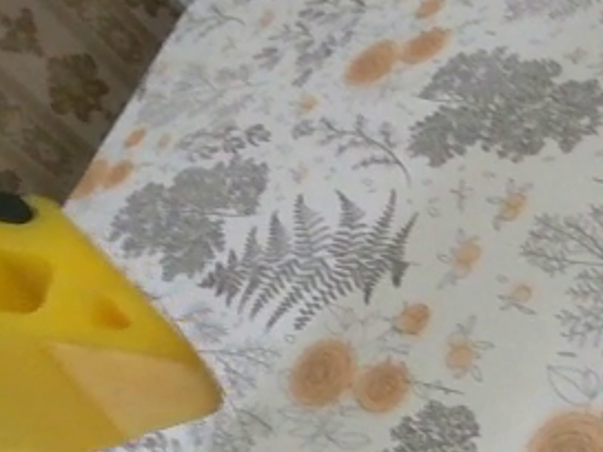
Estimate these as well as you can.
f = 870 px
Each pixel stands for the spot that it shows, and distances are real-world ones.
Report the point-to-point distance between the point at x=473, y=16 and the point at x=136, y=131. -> 313 millimeters
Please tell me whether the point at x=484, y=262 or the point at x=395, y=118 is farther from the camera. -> the point at x=395, y=118
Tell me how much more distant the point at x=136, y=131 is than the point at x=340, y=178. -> 198 millimeters
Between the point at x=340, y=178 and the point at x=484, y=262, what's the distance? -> 135 millimeters
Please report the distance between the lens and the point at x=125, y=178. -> 711 millimeters
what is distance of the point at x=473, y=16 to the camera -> 571 millimeters
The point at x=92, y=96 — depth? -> 855 millimeters
